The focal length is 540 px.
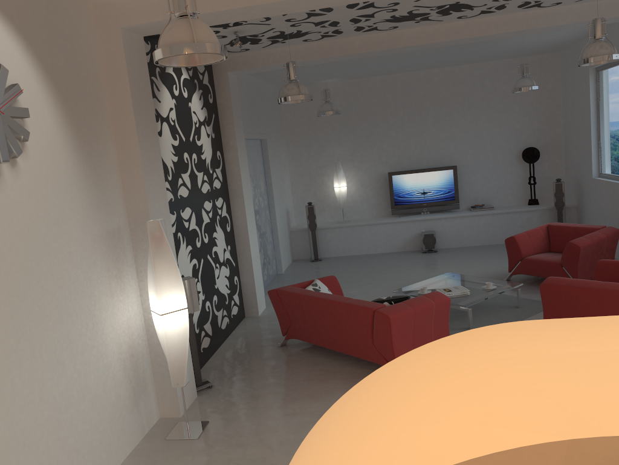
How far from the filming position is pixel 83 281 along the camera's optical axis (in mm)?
3803

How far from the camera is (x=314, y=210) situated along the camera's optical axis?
10.5 meters

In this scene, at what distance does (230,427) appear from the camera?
4452 millimetres

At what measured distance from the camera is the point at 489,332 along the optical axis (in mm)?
1217

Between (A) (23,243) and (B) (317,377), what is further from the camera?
(B) (317,377)

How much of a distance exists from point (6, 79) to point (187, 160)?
2816 mm

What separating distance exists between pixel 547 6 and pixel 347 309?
421 cm

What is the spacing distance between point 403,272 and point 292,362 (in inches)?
150

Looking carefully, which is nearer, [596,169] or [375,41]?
[375,41]

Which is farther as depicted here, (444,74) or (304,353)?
(444,74)

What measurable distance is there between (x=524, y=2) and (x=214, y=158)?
157 inches

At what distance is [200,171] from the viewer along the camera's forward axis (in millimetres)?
6263

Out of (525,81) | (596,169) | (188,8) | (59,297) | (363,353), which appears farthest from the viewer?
(596,169)

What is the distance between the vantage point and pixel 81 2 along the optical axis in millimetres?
4070

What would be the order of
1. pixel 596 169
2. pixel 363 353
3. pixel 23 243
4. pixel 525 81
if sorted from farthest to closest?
pixel 596 169 > pixel 525 81 > pixel 363 353 > pixel 23 243

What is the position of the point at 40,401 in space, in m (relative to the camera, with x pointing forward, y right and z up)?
(3.26, -1.64, -1.02)

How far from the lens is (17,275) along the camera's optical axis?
3161 mm

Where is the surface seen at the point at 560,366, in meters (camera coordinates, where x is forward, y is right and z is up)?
(0.99, 0.46, -0.25)

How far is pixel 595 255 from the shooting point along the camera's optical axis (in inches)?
274

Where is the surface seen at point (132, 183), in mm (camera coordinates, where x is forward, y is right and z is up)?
(4428, -1461, 402)

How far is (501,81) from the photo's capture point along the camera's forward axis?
10.5 m

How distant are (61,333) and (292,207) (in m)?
8.06

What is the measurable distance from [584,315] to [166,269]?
3.80 meters
